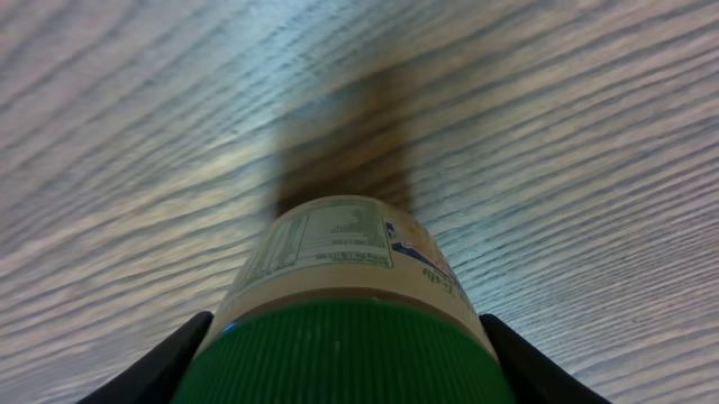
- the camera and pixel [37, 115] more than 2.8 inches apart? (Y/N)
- Y
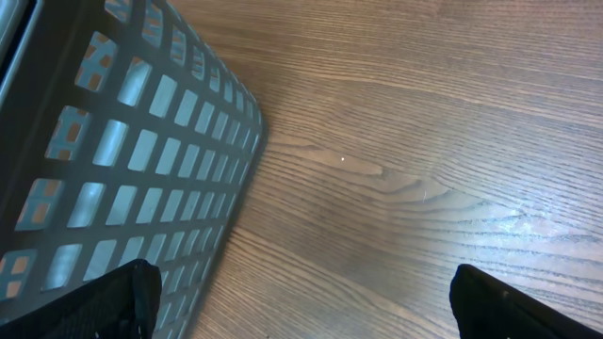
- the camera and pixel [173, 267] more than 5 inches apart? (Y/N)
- Y
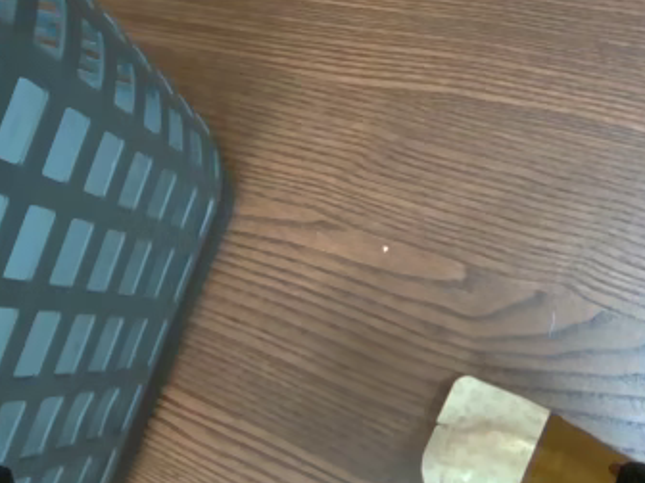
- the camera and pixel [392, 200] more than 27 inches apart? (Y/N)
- N
